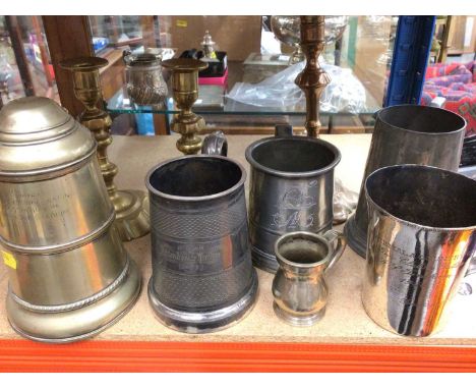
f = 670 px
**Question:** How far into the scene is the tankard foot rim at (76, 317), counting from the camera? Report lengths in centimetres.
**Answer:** That's 52.8 centimetres.

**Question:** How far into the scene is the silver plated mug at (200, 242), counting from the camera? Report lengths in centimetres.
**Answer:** That's 50.4 centimetres.

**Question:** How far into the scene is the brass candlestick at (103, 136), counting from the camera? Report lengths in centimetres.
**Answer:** That's 60.2 centimetres.

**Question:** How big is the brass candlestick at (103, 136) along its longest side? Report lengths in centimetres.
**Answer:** Roughly 16.8 centimetres at its longest.

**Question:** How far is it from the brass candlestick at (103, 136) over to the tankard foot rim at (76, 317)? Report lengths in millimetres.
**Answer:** Close to 166 millimetres.

